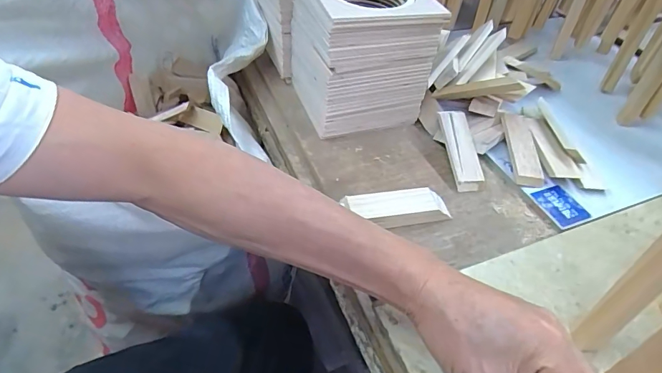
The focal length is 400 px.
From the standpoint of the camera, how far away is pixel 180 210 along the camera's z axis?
284 mm

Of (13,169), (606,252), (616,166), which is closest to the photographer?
(13,169)

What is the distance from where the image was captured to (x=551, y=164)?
418 mm

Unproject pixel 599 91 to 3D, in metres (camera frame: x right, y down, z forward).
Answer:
(0.372, -0.132, 0.550)

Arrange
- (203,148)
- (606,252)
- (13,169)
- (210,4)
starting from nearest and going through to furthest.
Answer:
(13,169) → (203,148) → (606,252) → (210,4)

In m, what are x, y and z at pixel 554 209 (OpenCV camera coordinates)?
(0.219, 0.023, 0.395)

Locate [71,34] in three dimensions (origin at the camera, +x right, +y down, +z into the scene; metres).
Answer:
(-0.340, -0.200, 0.524)

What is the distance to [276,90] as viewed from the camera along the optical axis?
538mm

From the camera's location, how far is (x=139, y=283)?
0.49 metres

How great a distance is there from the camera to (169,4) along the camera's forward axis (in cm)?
54.1

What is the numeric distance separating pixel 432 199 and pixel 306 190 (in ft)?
0.49

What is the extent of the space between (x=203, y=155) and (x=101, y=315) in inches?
17.95

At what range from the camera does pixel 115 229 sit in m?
0.40

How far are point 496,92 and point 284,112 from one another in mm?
248

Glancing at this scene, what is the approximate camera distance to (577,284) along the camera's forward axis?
334 mm

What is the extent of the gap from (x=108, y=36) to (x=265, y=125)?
0.28 m

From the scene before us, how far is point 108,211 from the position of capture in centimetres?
39.2

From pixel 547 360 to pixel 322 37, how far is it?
1.069ft

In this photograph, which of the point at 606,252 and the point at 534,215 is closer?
the point at 606,252

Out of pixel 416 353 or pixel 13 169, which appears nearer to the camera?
pixel 13 169

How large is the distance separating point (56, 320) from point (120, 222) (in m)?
0.86

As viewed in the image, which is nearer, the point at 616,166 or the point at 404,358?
the point at 404,358

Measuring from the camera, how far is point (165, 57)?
69.0 centimetres
